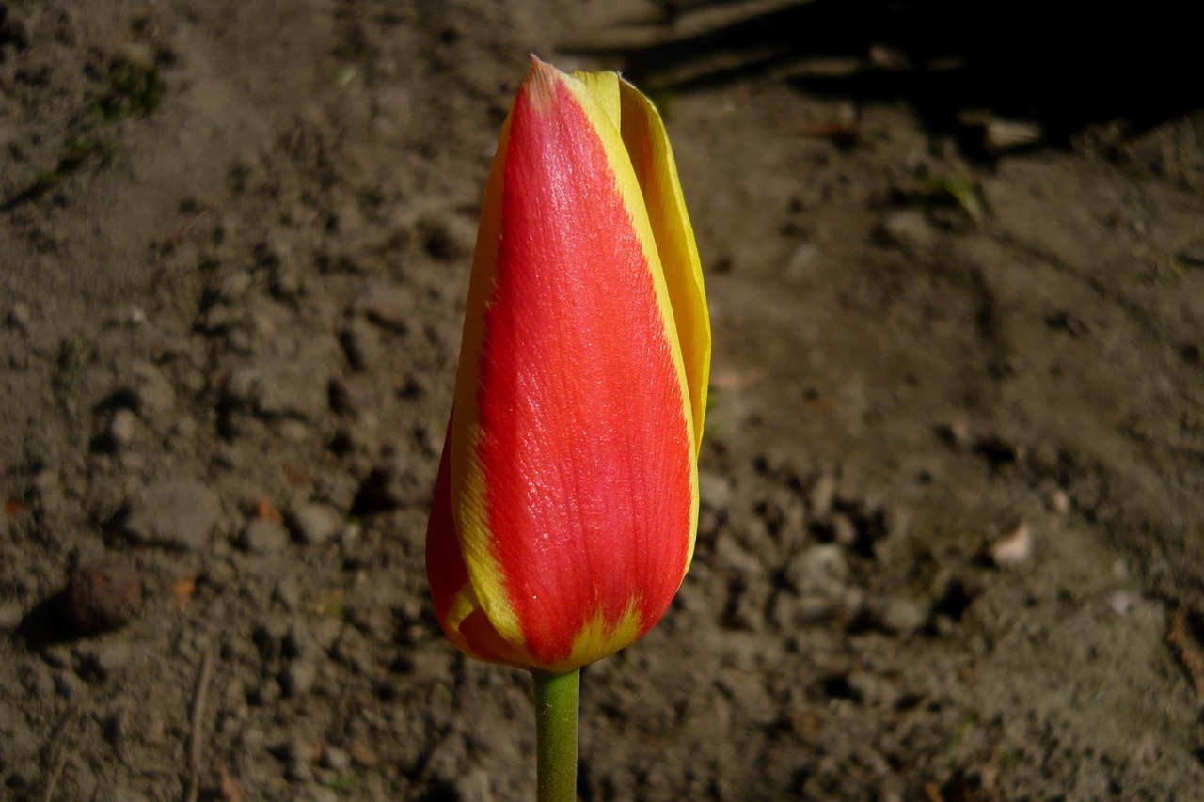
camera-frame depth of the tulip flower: 19.8 cm
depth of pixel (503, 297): 19.4 cm
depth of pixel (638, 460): 20.3 cm
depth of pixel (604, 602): 20.6 cm
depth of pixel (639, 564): 20.7 cm
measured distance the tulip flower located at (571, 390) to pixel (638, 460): 1.3 cm
